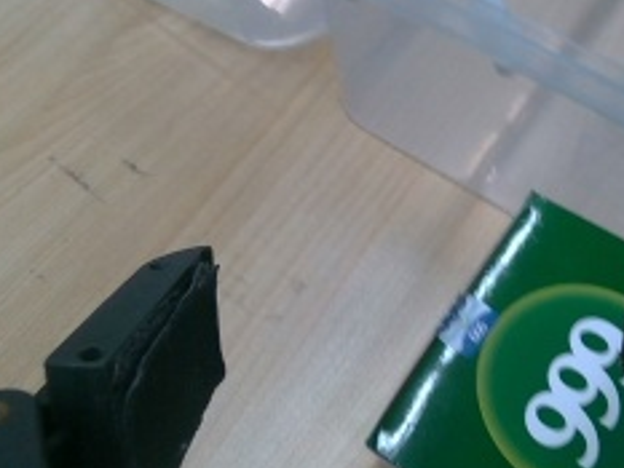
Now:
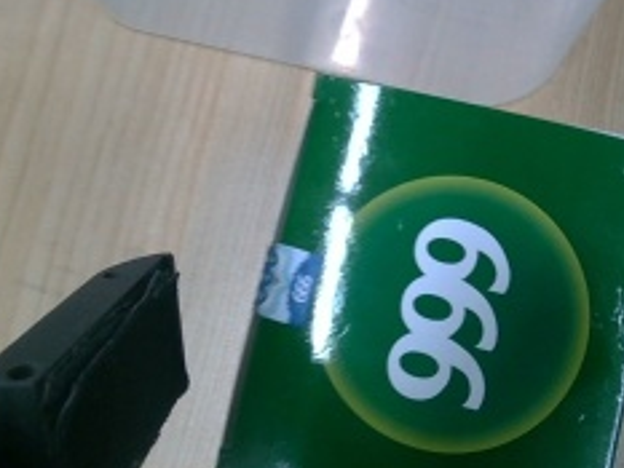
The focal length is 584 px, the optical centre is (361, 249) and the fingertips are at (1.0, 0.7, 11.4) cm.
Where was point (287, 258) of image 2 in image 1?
[473, 306]
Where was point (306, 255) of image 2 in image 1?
[487, 309]
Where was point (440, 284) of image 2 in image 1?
[583, 364]
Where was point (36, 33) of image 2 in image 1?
[288, 105]
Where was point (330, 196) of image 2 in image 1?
[516, 273]
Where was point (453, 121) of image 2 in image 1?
[619, 254]
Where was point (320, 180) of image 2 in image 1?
[512, 260]
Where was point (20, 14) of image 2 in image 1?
[281, 89]
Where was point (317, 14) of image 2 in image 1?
[507, 163]
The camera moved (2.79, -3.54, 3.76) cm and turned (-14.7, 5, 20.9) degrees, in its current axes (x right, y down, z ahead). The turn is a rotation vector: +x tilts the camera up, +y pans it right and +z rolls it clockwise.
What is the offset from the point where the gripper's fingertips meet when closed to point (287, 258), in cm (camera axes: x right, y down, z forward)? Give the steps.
In image 1: (473, 306)
Lens distortion: small
Corrected for the turn = (473, 306) rotated by (14.7, -5, -20.9) degrees = (409, 124)
Shift in y = 124 − 258 = -134 px
Pixels from centre = 124 − 249 = -125 px
Depth = (focal length × move down − pixels from centre × move ahead) ÷ shift = (584 × (-3.54) − (-125) × 3.76) ÷ (-134) = (-2067.36 − (-470)) ÷ (-134) = -1597.36 ÷ (-134) = 11.9 cm
Right of the camera = (x − centre x) × depth ÷ focal length = (287 − 361) × 11.9 ÷ 584 = -1.5 cm
Down from the camera = (y − centre y) × depth ÷ focal length = (258 − 249) × 11.9 ÷ 584 = 0.2 cm
From the fingertips = (right, down, depth) − fingertips = (-1.5, 0.2, 11.9) − (1.0, 0.7, 11.4) = (-2.5, -0.5, 0.5) cm
Between the fingers? maybe
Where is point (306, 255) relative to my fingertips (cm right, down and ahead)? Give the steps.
In image 1: (487, 309)
Lens distortion: small
Corrected for the turn = (487, 309) rotated by (14.7, -5, -20.9) degrees = (423, 122)
Shift in y = 122 − 255 = -133 px
Pixels from centre = 122 − 249 = -127 px
Depth = (focal length × move down − pixels from centre × move ahead) ÷ shift = (584 × (-3.54) − (-127) × 3.76) ÷ (-133) = (-2067.36 − (-477.52)) ÷ (-133) = -1589.84 ÷ (-133) = 12.0 cm
Right of the camera = (x − centre x) × depth ÷ focal length = (306 − 361) × 12.0 ÷ 584 = -1.1 cm
Down from the camera = (y − centre y) × depth ÷ focal length = (255 − 249) × 12.0 ÷ 584 = 0.1 cm
From the fingertips = (right, down, depth) − fingertips = (-1.1, 0.1, 12.0) − (1.0, 0.7, 11.4) = (-2.1, -0.6, 0.6) cm
Between the fingers? maybe
